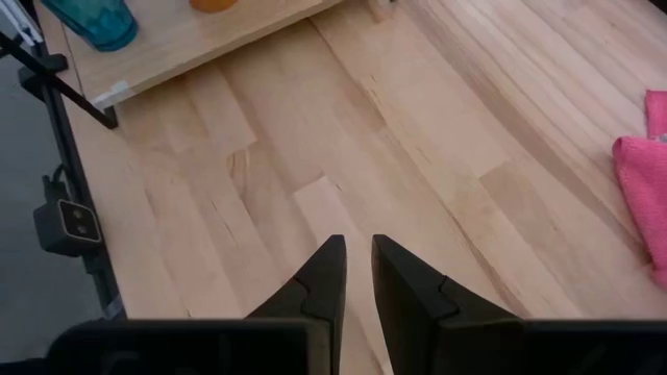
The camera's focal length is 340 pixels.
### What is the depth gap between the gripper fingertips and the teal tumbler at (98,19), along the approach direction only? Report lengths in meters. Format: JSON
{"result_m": 0.301}

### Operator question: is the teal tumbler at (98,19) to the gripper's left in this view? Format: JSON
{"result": true}

